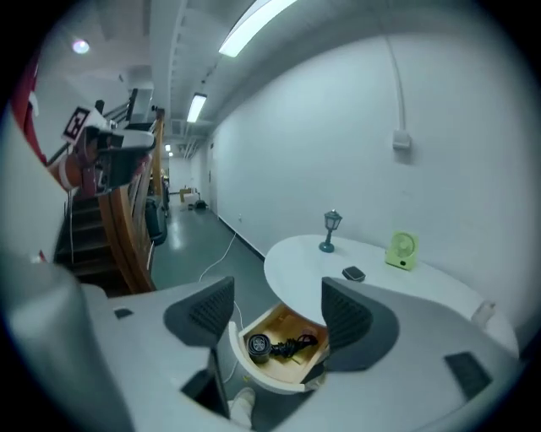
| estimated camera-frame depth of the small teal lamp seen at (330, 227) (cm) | 53 |
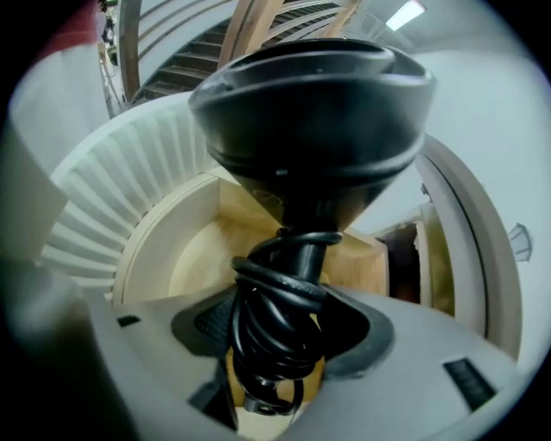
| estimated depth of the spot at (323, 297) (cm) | 8 |
